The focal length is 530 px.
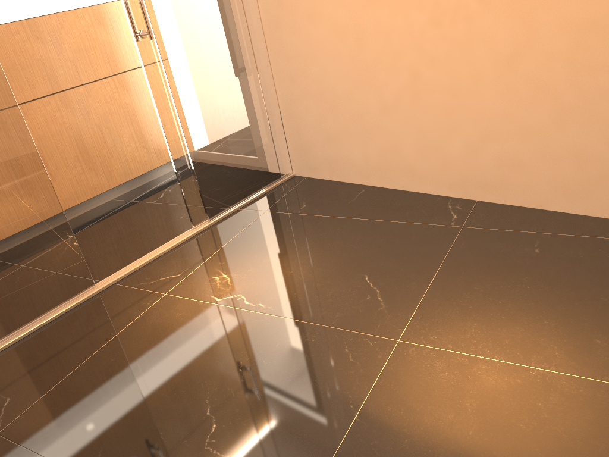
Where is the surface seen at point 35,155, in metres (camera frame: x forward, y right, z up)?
(2.67, -1.36, 0.37)

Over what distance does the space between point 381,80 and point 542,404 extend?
211 cm

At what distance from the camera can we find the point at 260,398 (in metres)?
2.03

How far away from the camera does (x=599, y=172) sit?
264 cm

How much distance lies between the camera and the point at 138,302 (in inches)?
112

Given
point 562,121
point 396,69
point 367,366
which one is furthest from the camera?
point 396,69

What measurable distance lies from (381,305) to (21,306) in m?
1.85

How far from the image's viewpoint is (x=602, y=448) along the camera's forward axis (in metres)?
1.58

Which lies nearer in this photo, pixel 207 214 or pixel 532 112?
pixel 532 112

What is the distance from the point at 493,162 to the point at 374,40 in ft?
3.27

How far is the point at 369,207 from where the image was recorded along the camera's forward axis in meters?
3.35

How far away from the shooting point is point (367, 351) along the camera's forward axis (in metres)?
2.15

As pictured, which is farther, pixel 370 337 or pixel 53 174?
pixel 53 174

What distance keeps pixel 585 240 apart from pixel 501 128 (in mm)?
732

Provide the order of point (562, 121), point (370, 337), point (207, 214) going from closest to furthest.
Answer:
point (370, 337) < point (562, 121) < point (207, 214)

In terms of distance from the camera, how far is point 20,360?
101 inches

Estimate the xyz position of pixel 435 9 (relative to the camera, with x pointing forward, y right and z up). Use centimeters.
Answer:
(280, 69, 116)

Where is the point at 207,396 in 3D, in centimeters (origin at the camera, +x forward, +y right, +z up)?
(209, -39, -67)

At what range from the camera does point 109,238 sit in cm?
368

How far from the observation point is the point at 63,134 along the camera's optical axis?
395 cm

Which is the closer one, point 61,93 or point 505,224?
point 505,224

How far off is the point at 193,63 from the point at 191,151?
1.75 feet

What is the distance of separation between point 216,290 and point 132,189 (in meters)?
2.11
